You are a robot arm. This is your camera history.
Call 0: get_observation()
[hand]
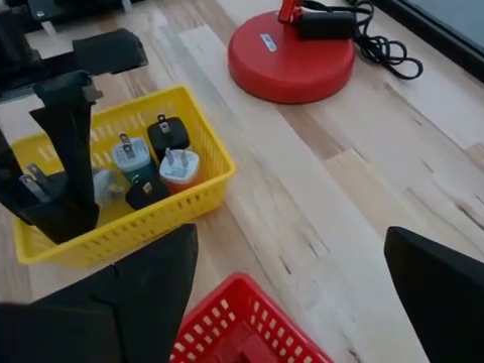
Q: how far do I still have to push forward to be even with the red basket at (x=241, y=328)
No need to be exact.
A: 3 in.
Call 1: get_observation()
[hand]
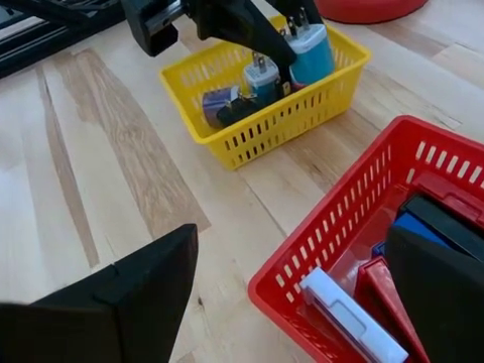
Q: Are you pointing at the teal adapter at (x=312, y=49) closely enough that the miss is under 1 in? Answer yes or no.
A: No.
